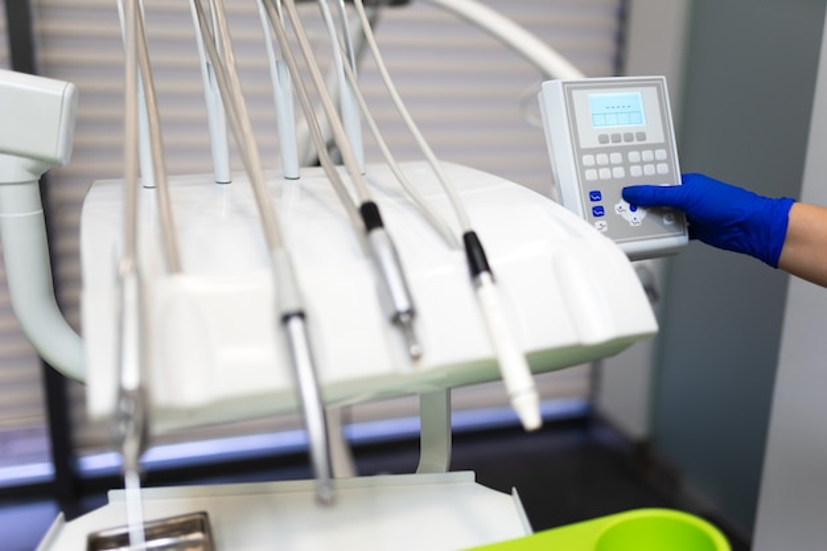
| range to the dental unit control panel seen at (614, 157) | 45.9 inches |
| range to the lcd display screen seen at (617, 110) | 46.3 inches |
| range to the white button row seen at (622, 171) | 46.0 inches |
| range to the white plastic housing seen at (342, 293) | 34.3 inches |
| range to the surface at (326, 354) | 33.5 inches |
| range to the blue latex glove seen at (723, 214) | 52.9 inches |
